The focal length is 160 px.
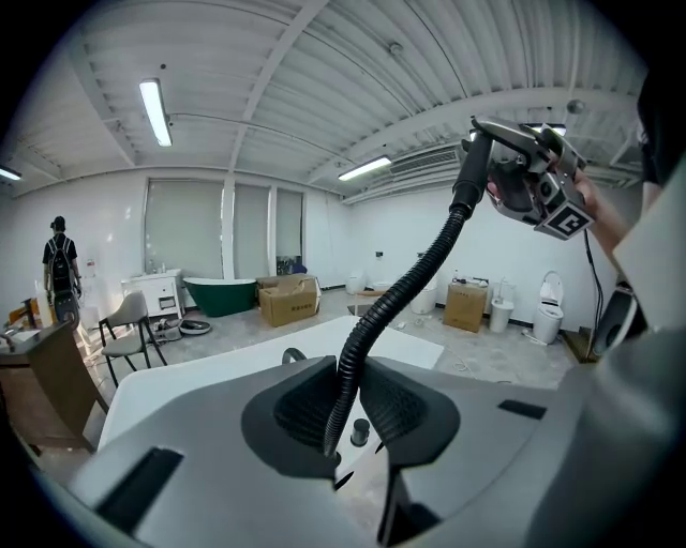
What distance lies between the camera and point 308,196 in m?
3.829

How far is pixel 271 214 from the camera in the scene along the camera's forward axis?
11.084 feet

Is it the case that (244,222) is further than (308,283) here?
Yes

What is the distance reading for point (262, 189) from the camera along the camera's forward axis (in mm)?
3199

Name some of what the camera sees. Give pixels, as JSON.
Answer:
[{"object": "black ribbed hose", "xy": [402, 288]}]

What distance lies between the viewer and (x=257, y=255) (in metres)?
3.380

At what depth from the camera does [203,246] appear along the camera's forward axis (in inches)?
101.35

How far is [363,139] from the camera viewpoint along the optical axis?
213.2 centimetres

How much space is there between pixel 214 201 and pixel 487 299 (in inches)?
217.76

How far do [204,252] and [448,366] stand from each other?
425.5cm

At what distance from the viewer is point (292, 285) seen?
2.498m

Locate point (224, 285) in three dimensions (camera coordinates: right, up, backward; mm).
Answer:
(-1962, -134, -2301)

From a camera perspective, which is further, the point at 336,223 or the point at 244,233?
the point at 336,223

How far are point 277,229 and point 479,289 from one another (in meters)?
4.129

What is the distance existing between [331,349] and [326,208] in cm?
396.2

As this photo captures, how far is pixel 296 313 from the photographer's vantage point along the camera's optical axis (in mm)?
2432

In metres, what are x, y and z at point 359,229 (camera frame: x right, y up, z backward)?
(0.415, 1.362, -4.543)

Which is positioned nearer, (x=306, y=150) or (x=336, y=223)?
(x=306, y=150)
